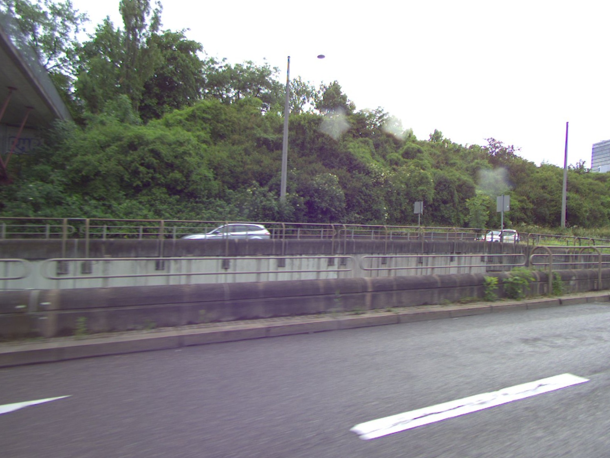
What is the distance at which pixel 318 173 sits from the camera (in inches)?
1097

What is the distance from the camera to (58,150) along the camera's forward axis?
2279 centimetres

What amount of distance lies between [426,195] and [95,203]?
80.7 ft

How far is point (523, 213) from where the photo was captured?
132 ft

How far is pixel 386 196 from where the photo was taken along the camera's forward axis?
31.8 metres

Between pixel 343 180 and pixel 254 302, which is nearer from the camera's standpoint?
pixel 254 302

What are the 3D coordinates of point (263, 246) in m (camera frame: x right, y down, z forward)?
(-1.70, 0.68, 16.35)

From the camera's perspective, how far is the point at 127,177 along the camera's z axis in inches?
911

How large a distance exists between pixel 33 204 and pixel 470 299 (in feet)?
68.1

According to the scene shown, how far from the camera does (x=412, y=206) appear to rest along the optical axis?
31.7 meters

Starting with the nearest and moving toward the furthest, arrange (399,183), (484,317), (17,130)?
(484,317)
(17,130)
(399,183)

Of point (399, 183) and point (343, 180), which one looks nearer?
point (343, 180)

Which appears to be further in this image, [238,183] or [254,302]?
[238,183]

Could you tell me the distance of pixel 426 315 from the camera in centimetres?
775

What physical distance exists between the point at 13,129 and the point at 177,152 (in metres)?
11.1

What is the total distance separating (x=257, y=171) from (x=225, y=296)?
841 inches

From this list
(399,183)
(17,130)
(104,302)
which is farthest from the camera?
(399,183)

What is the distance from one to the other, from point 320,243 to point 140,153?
12.3 meters

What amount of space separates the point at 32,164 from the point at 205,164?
29.9 ft

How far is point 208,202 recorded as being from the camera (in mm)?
24166

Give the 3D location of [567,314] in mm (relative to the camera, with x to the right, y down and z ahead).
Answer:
(5213, 1631, 7919)

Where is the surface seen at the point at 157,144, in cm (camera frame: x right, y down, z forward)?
(-857, -467, 2340)

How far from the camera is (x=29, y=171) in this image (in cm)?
2225
